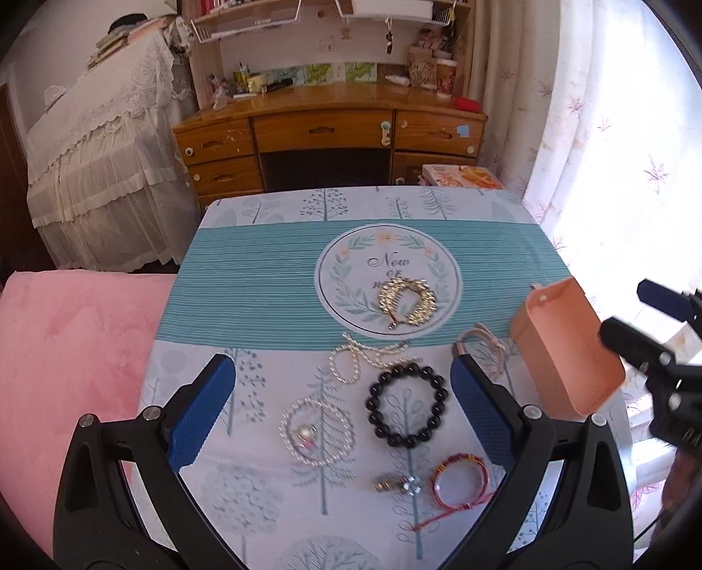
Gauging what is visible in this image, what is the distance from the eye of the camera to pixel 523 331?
0.856 ft

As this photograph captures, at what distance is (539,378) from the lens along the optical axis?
0.232 metres

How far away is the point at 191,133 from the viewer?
2.691 ft

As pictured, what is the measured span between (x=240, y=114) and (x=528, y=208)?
101.9cm

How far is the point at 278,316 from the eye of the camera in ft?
1.064

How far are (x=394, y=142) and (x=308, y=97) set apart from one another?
38.2 centimetres

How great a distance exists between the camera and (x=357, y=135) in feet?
2.809

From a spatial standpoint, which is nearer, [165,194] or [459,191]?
[459,191]

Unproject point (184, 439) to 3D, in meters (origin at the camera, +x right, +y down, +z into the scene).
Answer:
(-0.050, 0.052, 0.062)

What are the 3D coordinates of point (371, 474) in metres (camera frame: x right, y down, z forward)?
(0.026, 0.188, 0.202)

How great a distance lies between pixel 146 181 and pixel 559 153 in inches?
56.57

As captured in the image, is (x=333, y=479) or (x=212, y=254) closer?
(x=333, y=479)

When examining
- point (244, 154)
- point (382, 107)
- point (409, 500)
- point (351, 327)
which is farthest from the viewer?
point (244, 154)

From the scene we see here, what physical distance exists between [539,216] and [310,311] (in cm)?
67.4

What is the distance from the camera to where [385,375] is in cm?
26.0

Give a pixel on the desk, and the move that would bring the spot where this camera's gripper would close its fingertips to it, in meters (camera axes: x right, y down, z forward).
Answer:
(245, 307), offset (-0.128, 0.008, 0.204)

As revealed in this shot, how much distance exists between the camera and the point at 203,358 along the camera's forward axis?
28.6 centimetres

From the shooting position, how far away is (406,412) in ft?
0.794
